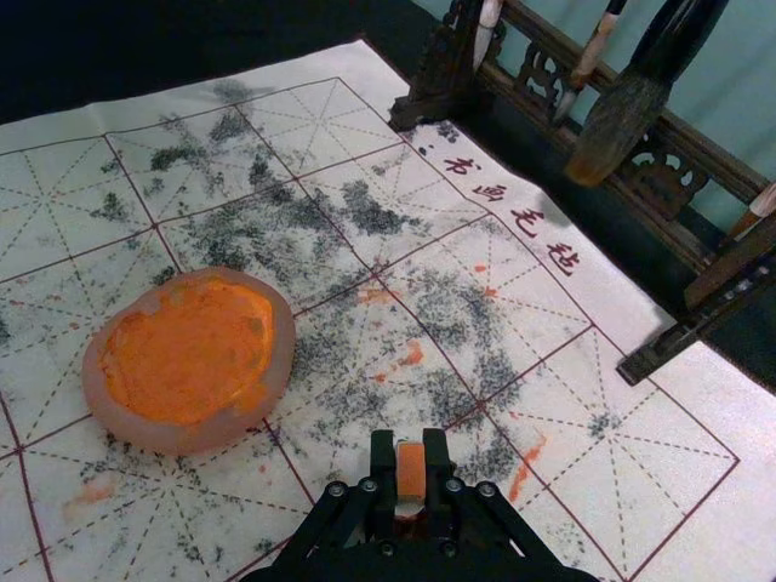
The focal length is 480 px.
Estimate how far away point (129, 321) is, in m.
0.239
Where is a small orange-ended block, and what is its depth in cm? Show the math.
Location: (410, 454)
Opposite edges: (411, 441), (411, 502)
Apparent size = 502 − 441 = 61 px
True size ≈ 1.7 cm
Depth = focal length × true size ÷ apparent size = 480 × 1.7 ÷ 61 = 13.4 cm
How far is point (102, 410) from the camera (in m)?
0.213
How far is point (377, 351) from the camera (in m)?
0.263
